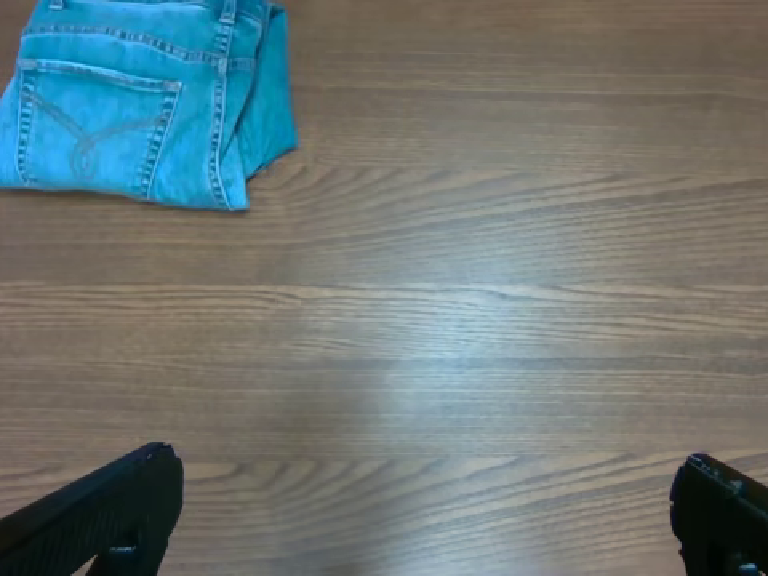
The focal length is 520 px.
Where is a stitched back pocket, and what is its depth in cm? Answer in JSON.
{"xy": [96, 111], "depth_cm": 46.1}
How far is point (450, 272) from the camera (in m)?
0.511
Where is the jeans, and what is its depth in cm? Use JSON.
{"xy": [146, 114], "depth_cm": 46.7}
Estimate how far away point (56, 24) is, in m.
0.468
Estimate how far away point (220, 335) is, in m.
0.479
